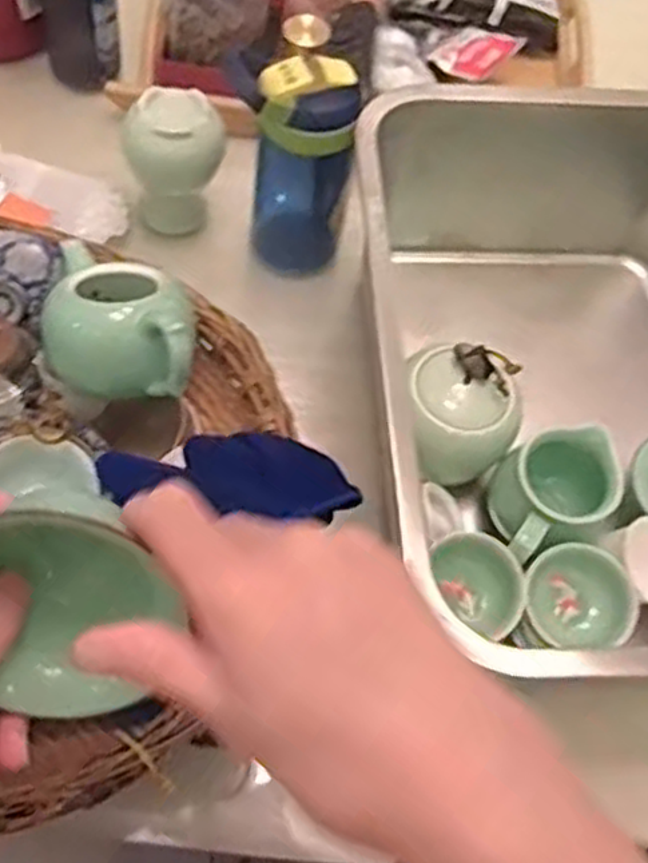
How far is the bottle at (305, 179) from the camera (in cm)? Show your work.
Edge pixels: (313, 55), (301, 277)
True size ≈ 16.0 cm
Apparent size = √((313 - 301)² + (277 - 55)²) = 222 px
Focal length ≈ 890 px
Depth = focal length · true size / apparent size = 890 · 16.0 / 222 = 64.1 cm
